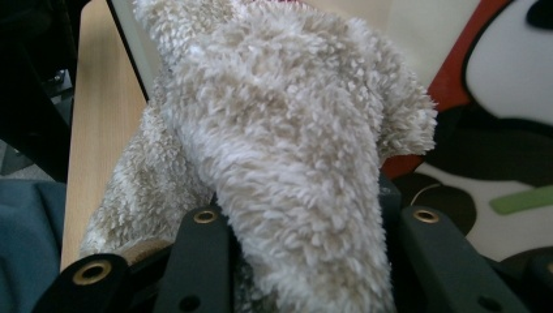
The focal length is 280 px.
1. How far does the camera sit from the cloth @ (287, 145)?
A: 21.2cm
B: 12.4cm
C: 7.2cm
C
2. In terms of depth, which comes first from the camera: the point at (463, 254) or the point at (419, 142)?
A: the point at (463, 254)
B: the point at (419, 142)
A
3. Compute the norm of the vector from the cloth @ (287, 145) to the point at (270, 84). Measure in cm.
1.9cm.
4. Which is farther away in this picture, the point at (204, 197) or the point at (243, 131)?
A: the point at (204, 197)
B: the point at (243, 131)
A
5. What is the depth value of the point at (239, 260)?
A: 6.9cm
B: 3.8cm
A
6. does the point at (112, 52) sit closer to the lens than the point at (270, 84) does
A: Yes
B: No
B
